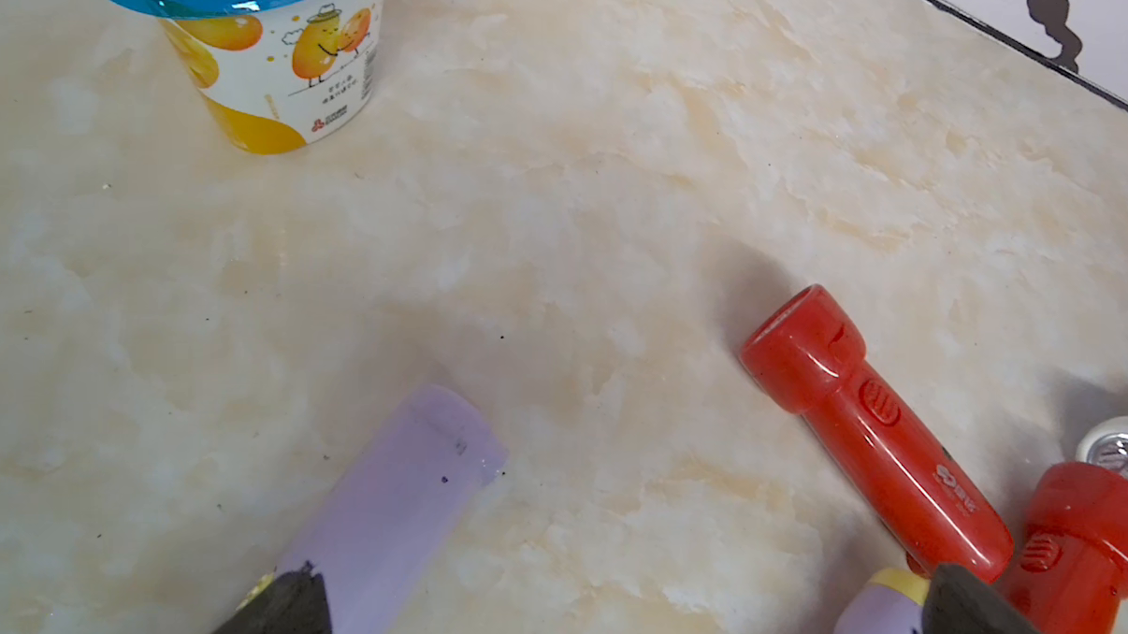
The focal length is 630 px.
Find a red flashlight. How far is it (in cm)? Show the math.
Position in the image: (803, 353)
Opposite edges: (847, 475), (917, 419)
Apparent span = sqrt((917 - 847)^2 + (475 - 419)^2) = 90 px
True span ≈ 3.4 cm
Depth = focal length * true span / apparent span = 630 * 3.4 / 90 = 23.8 cm
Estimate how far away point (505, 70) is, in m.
0.309
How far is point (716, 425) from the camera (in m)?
0.262
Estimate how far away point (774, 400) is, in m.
0.260
